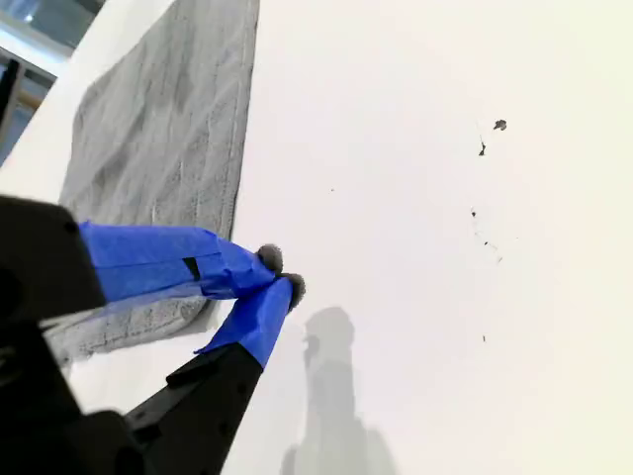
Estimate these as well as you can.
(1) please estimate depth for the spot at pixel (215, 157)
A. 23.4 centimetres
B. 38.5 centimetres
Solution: A.
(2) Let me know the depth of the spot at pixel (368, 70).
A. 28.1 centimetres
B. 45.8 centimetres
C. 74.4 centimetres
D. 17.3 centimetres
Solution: D.
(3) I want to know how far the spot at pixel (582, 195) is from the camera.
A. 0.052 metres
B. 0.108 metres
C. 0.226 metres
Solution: B.
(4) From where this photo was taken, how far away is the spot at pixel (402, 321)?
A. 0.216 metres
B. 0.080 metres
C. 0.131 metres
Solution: C.
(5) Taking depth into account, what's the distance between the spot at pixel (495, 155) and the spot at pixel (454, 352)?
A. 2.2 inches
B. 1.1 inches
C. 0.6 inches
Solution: A.
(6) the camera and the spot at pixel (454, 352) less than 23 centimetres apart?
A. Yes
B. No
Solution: A.
